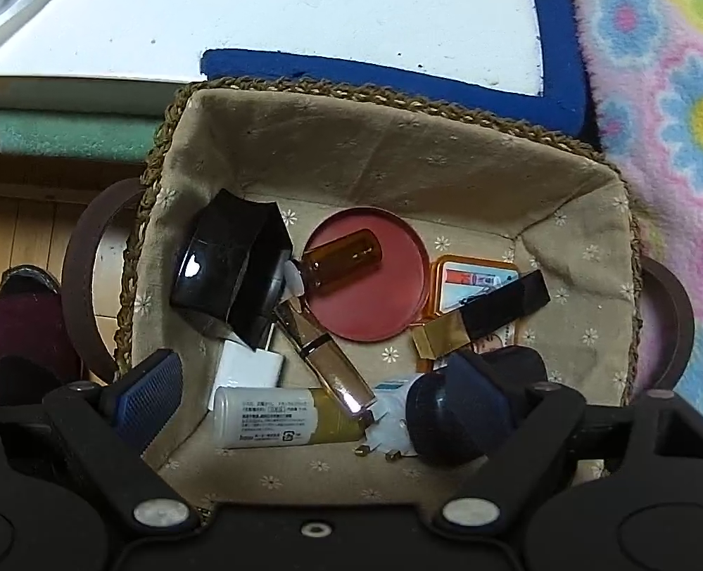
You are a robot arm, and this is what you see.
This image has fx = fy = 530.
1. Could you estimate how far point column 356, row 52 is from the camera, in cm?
25.9 centimetres.
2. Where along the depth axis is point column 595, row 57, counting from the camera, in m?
Estimated at 0.267 metres.
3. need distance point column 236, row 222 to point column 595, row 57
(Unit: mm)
Roughly 227 millimetres in a straight line.
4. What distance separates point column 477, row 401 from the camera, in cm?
12.3 centimetres, roughly.
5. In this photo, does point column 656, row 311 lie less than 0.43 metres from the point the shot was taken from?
yes
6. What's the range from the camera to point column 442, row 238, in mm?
Roughly 313 millimetres.
